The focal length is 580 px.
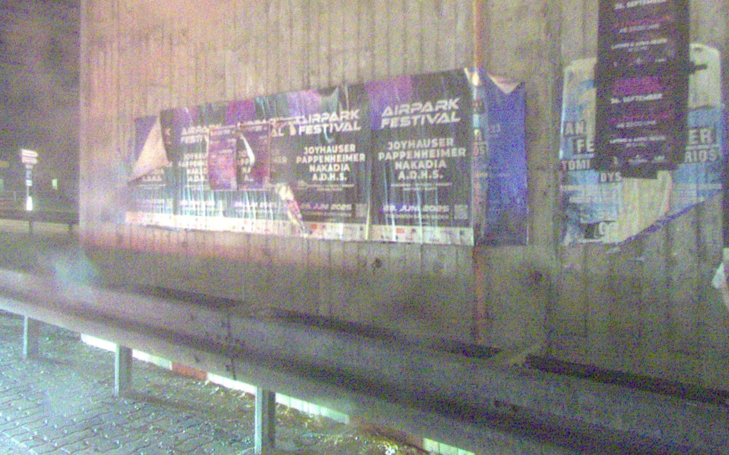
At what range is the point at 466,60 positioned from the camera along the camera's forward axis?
2.77m

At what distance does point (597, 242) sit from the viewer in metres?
2.48

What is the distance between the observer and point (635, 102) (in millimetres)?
2384

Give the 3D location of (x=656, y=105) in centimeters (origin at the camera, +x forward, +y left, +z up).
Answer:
(234, -114, 47)

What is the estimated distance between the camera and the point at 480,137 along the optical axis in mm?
2776

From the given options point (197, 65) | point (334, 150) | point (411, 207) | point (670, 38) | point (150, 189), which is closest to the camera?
point (670, 38)

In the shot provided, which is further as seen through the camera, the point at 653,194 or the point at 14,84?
the point at 14,84

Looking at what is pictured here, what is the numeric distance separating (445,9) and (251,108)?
55.4 inches

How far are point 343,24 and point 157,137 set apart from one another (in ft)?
5.83

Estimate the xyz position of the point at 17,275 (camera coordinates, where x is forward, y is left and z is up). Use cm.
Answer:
(871, 539, -73)

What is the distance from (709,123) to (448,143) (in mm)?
1057

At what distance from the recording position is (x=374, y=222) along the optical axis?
314cm

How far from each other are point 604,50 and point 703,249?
33.2 inches

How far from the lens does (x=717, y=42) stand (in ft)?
7.34

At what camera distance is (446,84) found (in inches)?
112

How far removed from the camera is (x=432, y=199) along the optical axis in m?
2.90

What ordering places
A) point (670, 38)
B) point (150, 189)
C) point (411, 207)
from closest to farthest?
point (670, 38) → point (411, 207) → point (150, 189)

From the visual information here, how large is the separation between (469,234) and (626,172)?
0.72 meters

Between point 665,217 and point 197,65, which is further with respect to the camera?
point 197,65

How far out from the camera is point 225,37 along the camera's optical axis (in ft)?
12.2

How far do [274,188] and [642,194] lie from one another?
6.49 ft

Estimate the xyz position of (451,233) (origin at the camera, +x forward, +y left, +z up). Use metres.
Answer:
(2.85, -0.41, -0.02)
